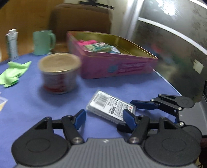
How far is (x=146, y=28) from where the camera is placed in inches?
19.19

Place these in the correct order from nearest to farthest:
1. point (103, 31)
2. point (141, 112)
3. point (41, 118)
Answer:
point (41, 118) → point (141, 112) → point (103, 31)

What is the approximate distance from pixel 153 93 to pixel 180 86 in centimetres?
34.3

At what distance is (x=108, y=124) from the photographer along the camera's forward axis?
0.152m

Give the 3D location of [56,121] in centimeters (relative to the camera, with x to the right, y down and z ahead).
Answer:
(-5.1, 3.3, 8.7)

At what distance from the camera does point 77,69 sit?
0.571 feet

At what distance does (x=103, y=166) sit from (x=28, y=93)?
198 millimetres

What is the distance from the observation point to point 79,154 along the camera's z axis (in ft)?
0.139

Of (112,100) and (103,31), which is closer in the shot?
(112,100)

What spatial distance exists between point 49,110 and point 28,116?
0.041 m

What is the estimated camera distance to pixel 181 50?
1.200 ft

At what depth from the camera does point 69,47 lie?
1.061 ft

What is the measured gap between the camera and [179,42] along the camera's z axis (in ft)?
1.170

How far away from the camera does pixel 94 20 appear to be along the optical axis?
42.2 centimetres

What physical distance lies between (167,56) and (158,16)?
257mm

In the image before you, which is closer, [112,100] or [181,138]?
[181,138]

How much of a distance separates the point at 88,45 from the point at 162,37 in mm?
440

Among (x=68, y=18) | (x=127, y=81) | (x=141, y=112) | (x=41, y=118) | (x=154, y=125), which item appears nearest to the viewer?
(x=154, y=125)

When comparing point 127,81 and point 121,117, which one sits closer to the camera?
point 121,117

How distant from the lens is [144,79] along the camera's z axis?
30.7 cm

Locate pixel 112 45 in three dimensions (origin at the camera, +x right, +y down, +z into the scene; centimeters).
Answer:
(3.9, -25.6, 53.0)

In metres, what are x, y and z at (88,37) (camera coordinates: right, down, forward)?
(-0.088, -0.266, 0.438)

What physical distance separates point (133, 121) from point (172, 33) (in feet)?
1.800
